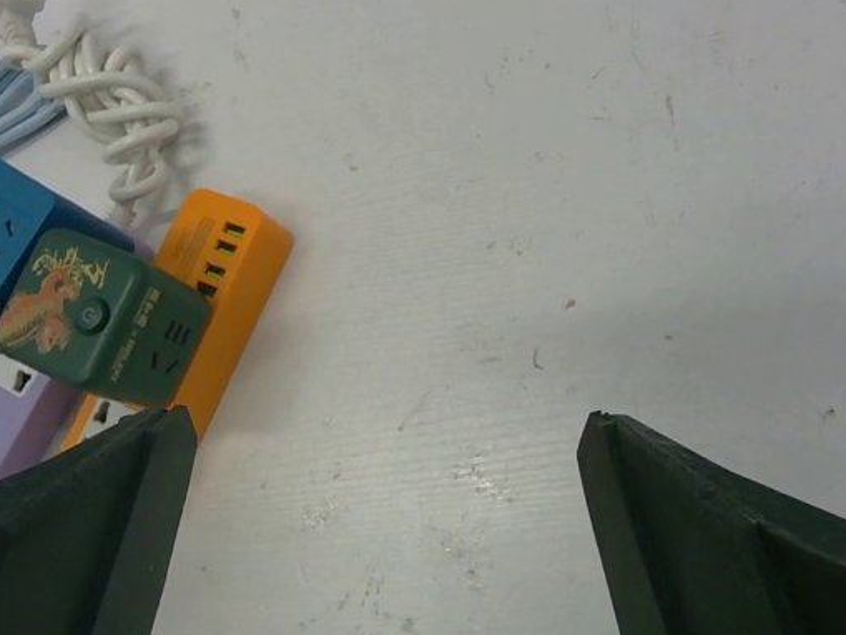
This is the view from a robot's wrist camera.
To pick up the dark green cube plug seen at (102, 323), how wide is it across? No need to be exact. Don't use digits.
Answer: eight centimetres
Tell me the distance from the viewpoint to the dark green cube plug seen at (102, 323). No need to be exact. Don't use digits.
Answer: twenty-eight centimetres
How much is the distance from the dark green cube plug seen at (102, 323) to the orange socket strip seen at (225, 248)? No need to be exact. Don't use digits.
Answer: eight centimetres
